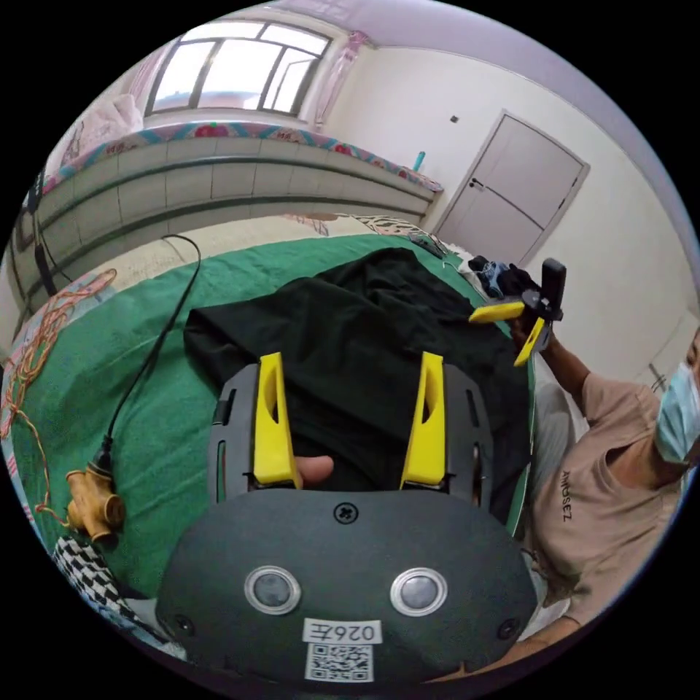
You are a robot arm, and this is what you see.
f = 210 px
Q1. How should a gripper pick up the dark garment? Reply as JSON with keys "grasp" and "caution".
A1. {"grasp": "pinch a fold or edge of the fabric between the jaws", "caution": "avoid catching the green cloth underneath"}

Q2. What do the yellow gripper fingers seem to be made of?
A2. Plastic

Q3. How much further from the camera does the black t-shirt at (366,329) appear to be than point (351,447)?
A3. 0.099 meters.

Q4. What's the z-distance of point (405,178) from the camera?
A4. 1.356 meters.

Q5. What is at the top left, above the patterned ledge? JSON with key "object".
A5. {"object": "window"}

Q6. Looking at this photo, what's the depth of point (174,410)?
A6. 0.169 meters.

